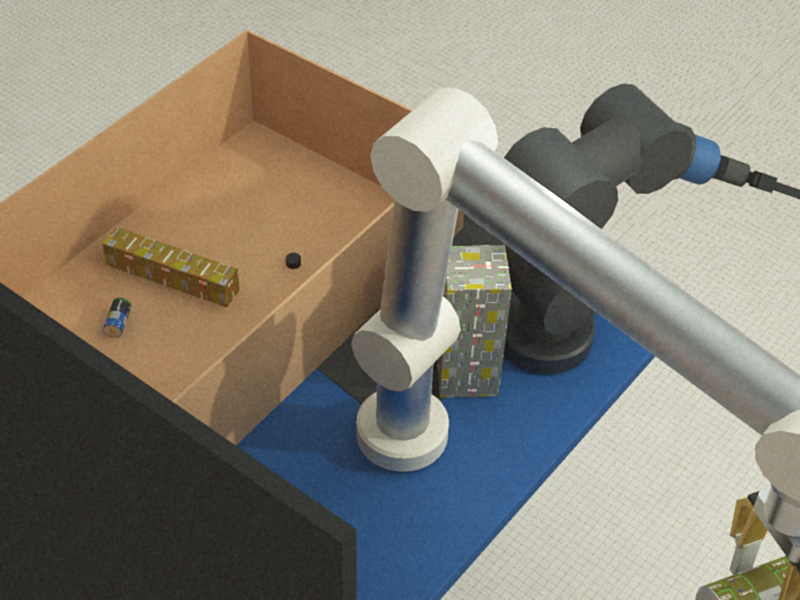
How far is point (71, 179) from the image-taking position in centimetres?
182.3

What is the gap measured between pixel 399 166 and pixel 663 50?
240.4 cm

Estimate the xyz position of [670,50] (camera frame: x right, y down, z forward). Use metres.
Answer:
(0.710, -0.655, 3.559)

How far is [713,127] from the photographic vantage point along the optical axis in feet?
10.976

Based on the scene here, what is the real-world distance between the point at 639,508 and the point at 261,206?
40.24 inches

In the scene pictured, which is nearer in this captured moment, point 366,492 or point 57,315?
point 366,492

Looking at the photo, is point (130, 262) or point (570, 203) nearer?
point (570, 203)

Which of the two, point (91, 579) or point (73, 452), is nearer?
point (73, 452)

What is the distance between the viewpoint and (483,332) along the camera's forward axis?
5.454 ft

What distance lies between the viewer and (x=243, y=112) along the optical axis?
2.089 m

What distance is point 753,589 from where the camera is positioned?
55.89 inches

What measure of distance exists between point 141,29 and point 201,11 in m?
0.172

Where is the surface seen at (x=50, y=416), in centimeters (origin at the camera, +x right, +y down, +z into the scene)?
(-38.9, 13.0, 150.9)

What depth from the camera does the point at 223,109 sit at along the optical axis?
2.041 m

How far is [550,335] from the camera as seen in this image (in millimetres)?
1764

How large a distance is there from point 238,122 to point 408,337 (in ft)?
2.306

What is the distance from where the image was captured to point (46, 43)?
3.513 metres
